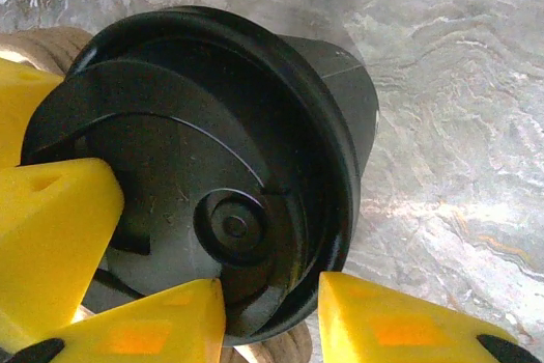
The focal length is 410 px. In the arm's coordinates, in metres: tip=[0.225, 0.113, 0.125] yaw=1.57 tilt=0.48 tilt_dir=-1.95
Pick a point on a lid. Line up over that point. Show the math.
Lid: at (213, 192)
Going straight down, the gripper lands at: (271, 293)
Error right in the picture ≈ -0.009 m
Error up in the picture ≈ 0.027 m
Picture right, in the arm's axes = (cos(yaw), sin(yaw)) = (cos(1.57), sin(1.57)) = (0.001, 1.000)
Picture up, in the arm's axes = (-sin(yaw), cos(yaw)) = (-1.000, 0.001)
Move = error right · picture right + error up · picture up = -0.009 · (0.001, 1.000) + 0.027 · (-1.000, 0.001) = (-0.027, -0.009) m
Target = tip + move = (0.225, 0.113) + (-0.027, -0.009) = (0.198, 0.104) m
Length of the move = √((-0.027)² + (-0.009)²) = 0.028 m
Lined up before the move (within 0.02 m)? 0.028 ≥ 0.02, so no
